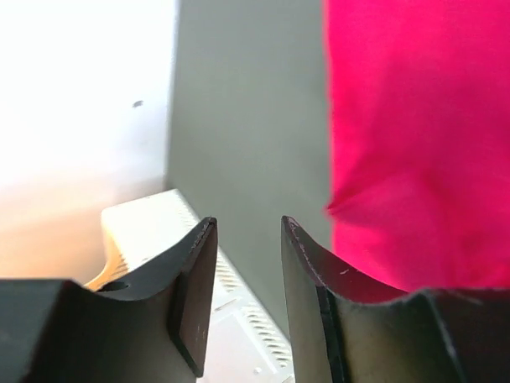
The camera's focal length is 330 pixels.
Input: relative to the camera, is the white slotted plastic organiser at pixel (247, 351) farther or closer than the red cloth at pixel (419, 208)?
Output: farther
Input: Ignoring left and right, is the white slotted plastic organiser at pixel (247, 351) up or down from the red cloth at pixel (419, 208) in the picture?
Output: down
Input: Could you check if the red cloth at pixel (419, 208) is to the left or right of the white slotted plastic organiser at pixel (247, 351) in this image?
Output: right
